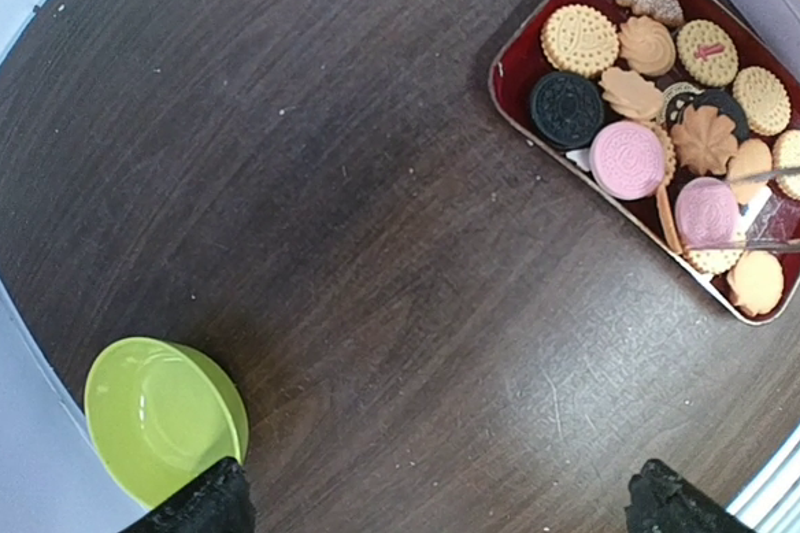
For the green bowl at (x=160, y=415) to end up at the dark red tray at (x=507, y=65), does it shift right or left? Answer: right
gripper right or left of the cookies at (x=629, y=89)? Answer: left
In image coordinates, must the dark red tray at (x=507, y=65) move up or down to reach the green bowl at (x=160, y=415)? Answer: down
